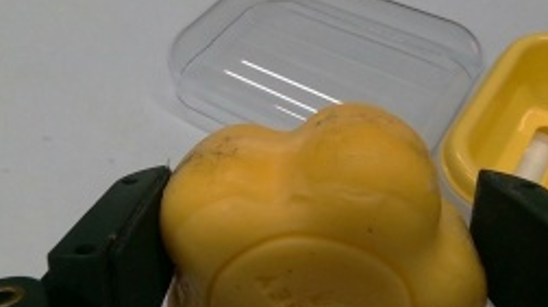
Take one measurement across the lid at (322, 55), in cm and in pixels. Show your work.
True span ≈ 15.6 cm
Edges: (174, 42), (479, 69)
Span in pixels = sqrt((479 - 174)^2 + (69 - 42)^2) = 306 px
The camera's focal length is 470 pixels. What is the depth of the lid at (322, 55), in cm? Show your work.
Depth = focal length * true span / span in pixels = 470 * 15.6 / 306 = 24.0 cm
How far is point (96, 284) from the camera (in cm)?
6.5
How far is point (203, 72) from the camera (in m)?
0.237
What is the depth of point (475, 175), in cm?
15.2
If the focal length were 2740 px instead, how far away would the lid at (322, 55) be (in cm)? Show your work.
Depth = focal length * true span / span in pixels = 2740 * 15.6 / 306 = 139.7 cm
